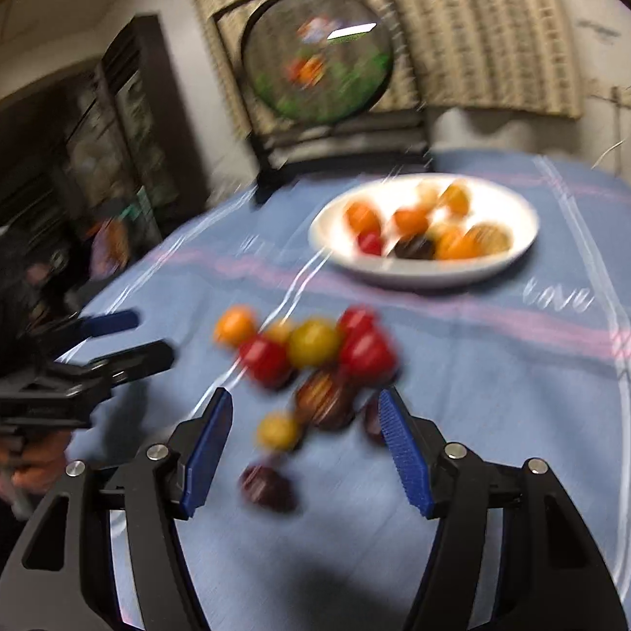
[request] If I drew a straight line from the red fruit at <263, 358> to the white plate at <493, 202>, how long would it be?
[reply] ~33 centimeters.
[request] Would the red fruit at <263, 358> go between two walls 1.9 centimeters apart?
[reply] No.
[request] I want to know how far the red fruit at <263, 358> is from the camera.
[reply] ~20 centimeters.
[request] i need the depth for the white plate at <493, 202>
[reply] ~30 centimeters.
